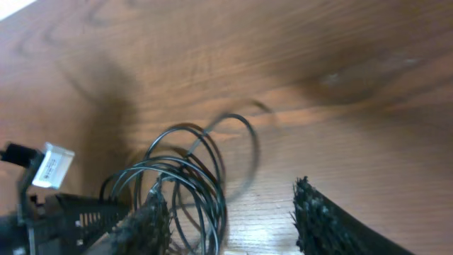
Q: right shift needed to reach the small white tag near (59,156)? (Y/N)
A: N
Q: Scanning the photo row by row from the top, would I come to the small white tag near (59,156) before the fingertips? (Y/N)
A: Y.
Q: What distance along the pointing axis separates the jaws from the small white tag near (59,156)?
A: To be level with the small white tag near (59,156), the gripper must still advance 12.7 cm.
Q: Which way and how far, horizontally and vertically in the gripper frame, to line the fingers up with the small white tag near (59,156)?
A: Aligning the claw with the small white tag near (59,156) in the end effector's frame takes 17.1 cm to the left and 5.5 cm down.
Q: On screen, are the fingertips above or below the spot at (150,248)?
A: In the image, the fingertips are above the spot at (150,248).
